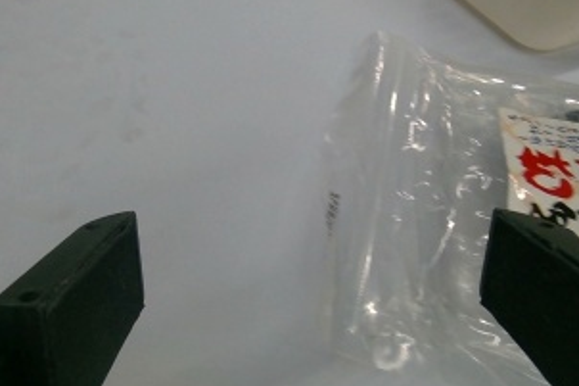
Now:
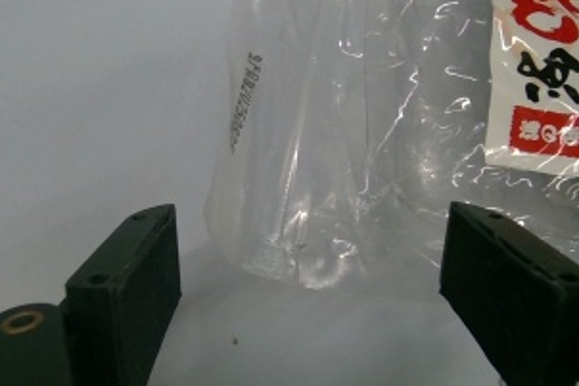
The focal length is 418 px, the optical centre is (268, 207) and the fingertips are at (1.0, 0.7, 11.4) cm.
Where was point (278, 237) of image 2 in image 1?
[356, 329]
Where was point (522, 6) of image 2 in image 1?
[530, 169]
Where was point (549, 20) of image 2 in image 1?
[550, 180]
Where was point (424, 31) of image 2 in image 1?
[459, 184]
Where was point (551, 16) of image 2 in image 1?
[551, 178]
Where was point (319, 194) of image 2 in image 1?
[385, 298]
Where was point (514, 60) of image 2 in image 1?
[526, 208]
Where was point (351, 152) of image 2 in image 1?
[408, 269]
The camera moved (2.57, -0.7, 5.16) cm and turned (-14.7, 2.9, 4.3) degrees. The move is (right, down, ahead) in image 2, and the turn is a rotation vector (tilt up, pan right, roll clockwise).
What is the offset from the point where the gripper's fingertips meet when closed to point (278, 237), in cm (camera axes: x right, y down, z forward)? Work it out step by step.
Match in image 1: (356, 329)
Lens distortion: small
Without the rotation = (356, 329) rotated by (14.7, -2.9, -4.3) degrees = (336, 212)
Disparity in x = 336 - 278 = 58 px
Pixels from centre = 336 - 268 = 68 px
Depth = (focal length * move right - pixels from centre * move ahead) / disparity = (418 * 2.57 - 68 * 5.16) / 58 = (1074.26 - 350.88) / 58 = 723.38 / 58 = 12.5 cm
Right of the camera = (x - centre x) * depth / focal length = (278 - 268) * 12.5 / 418 = 0.3 cm
Down from the camera = (y - centre y) * depth / focal length = (237 - 207) * 12.5 / 418 = 0.9 cm
Offset = (right, down, depth) - fingertips = (0.3, 0.9, 12.5) - (1.0, 0.7, 11.4) = (-0.7, 0.2, 1.1) cm
Between the fingers? maybe
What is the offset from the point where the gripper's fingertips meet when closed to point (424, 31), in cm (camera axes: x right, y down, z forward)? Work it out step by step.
Match in image 1: (459, 184)
Lens distortion: small
Without the rotation = (459, 184) rotated by (14.7, -2.9, -4.3) degrees = (437, 60)
Disparity in y = 60 - 31 = 29 px
Pixels from centre = 60 - 207 = -147 px
Depth = (focal length * move down - pixels from centre * move ahead) / disparity = (418 * (-0.7) - (-147) * 5.16) / 29 = (-292.6 - (-758.52)) / 29 = 465.92 / 29 = 16.1 cm
Right of the camera = (x - centre x) * depth / focal length = (424 - 268) * 16.1 / 418 = 6.0 cm
Down from the camera = (y - centre y) * depth / focal length = (31 - 207) * 16.1 / 418 = -6.8 cm
Offset = (right, down, depth) - fingertips = (6.0, -6.8, 16.1) - (1.0, 0.7, 11.4) = (5.0, -7.5, 4.7) cm
Between the fingers? no
